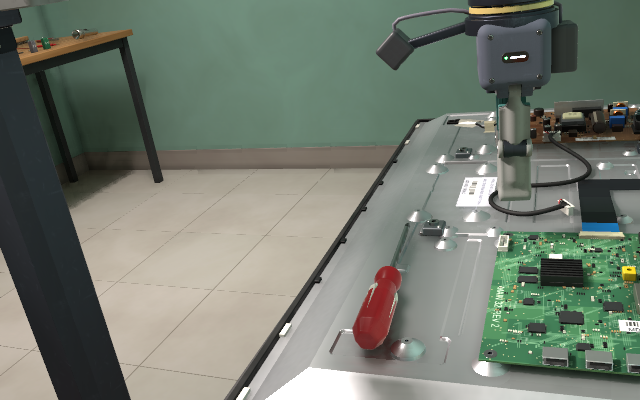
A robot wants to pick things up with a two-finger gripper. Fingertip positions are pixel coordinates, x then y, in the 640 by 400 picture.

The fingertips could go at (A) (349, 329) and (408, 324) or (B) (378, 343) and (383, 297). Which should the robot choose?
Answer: A

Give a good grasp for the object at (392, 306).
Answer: [[355, 312], [410, 316]]

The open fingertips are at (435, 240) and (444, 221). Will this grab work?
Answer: Yes

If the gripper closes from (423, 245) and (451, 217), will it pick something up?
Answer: Yes

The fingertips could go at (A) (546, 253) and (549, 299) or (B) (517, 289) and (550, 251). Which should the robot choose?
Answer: A

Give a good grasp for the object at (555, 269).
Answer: [[525, 273], [599, 276]]

